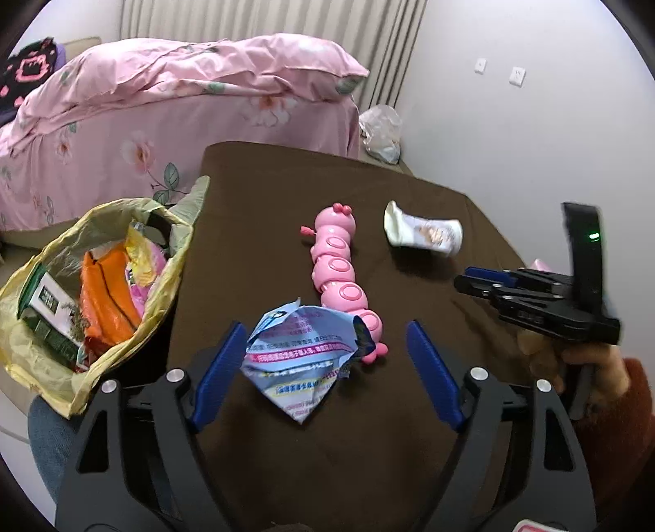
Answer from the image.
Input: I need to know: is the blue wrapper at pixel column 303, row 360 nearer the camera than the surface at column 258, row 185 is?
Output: yes
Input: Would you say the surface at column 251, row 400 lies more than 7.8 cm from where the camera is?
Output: yes
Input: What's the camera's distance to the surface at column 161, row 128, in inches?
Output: 15.5
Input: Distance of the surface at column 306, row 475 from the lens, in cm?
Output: 10.2
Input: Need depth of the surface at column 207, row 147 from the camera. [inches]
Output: 13.1
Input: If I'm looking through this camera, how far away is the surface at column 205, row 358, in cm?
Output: 8.1
